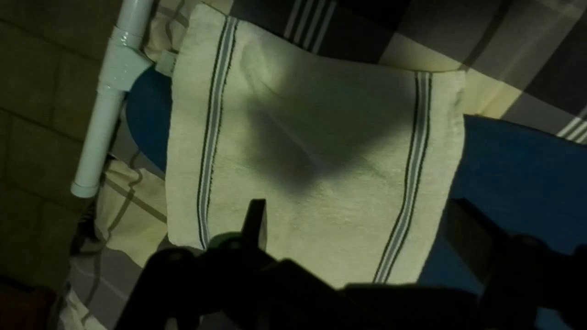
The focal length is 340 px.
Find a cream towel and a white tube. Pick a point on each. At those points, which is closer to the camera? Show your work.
Cream towel: at (316, 215), depth ~ 36.7 cm
White tube: at (106, 110), depth ~ 41.8 cm
Depths: 36.7 < 41.8
Closer to the camera: cream towel
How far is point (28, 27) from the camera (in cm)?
105.2
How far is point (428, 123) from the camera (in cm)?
32.1
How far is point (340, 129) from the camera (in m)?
0.34
